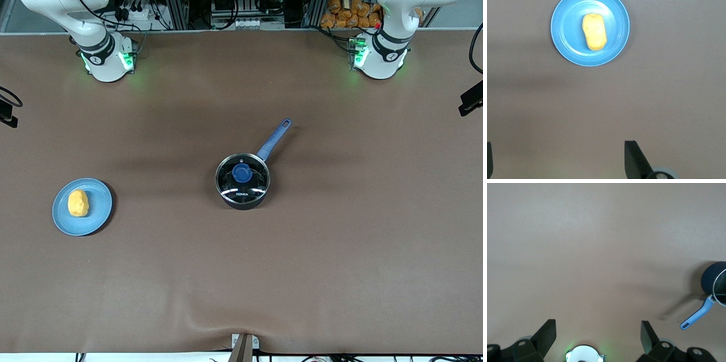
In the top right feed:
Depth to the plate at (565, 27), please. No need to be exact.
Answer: 0.58 m
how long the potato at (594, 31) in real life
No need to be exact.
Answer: 0.09 m
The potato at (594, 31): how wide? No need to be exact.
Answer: 0.05 m
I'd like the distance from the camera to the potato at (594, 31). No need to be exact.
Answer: 0.54 m
